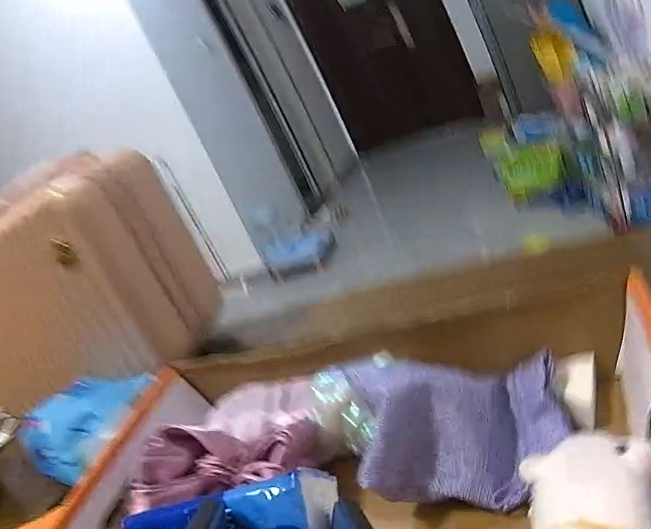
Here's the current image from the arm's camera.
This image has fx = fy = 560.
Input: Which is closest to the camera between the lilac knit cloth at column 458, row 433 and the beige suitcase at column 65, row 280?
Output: the lilac knit cloth
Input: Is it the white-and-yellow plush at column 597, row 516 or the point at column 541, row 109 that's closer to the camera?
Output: the white-and-yellow plush at column 597, row 516
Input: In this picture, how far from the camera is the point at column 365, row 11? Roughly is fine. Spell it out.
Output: four hundred twenty-nine centimetres
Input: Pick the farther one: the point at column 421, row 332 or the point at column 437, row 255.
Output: the point at column 437, row 255
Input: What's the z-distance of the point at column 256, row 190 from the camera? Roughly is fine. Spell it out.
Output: three hundred thirteen centimetres
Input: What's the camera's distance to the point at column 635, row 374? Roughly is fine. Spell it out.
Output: twenty-six centimetres
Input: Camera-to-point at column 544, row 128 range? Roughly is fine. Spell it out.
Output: two hundred fifty-seven centimetres
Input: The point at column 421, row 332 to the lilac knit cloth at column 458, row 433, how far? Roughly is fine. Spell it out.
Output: seven centimetres
